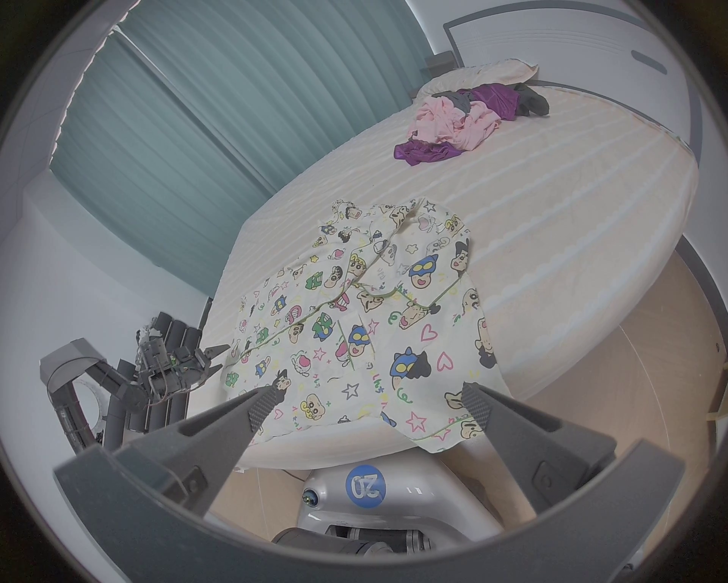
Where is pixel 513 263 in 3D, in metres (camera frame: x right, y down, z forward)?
(0.211, -0.040, 0.233)

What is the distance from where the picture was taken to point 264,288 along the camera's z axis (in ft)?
1.76

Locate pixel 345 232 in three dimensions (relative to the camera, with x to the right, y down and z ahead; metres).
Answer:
(-0.042, -0.141, 0.454)

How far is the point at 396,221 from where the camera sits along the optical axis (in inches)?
14.14

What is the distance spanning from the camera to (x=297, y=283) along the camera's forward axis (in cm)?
46.1

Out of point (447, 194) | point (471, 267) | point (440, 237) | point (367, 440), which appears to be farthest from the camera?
point (447, 194)

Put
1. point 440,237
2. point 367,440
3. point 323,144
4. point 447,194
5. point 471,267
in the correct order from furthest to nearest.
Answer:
point 323,144 → point 447,194 → point 440,237 → point 471,267 → point 367,440

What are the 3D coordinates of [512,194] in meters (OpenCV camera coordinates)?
(0.275, -0.180, 0.285)

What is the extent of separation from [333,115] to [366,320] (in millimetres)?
1641

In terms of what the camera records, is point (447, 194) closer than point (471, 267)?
No

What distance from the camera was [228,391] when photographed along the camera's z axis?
15.59 inches

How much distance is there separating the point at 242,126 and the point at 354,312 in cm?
170.0

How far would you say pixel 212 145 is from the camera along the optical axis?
1.06 m

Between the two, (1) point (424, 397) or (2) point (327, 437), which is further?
(2) point (327, 437)

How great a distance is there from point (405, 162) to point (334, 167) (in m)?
0.46

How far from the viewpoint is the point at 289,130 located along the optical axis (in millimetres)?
1170

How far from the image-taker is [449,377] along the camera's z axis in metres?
0.20

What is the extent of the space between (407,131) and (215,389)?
3.807 ft

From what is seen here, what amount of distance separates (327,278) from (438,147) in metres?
0.48

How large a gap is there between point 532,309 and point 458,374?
0.12 meters

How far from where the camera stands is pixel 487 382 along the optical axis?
0.18m

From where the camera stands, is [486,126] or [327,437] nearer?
[327,437]

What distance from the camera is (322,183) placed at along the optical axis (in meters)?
0.80
